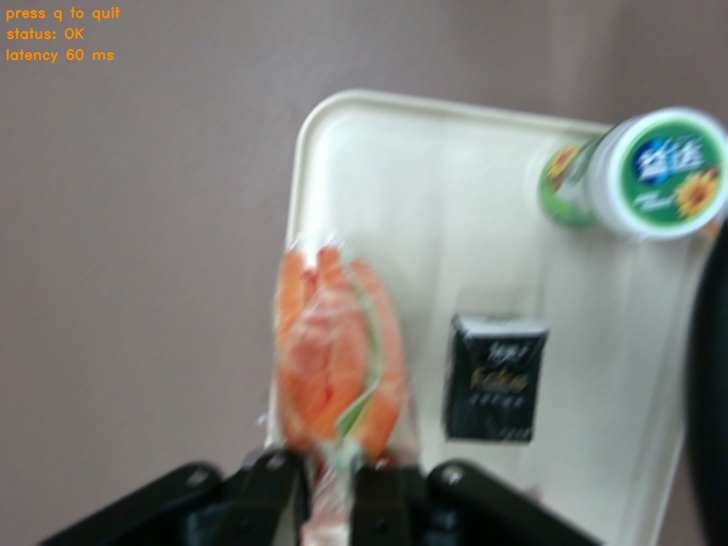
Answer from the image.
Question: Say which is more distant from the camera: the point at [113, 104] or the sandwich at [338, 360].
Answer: point at [113, 104]

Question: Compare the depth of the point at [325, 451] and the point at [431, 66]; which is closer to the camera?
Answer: point at [325, 451]

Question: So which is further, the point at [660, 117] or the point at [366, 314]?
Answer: point at [660, 117]

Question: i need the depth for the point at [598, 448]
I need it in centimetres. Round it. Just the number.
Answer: 29

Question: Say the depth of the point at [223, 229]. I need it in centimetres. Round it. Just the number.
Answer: 27

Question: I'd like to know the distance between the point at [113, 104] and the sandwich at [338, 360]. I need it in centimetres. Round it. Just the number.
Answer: 23

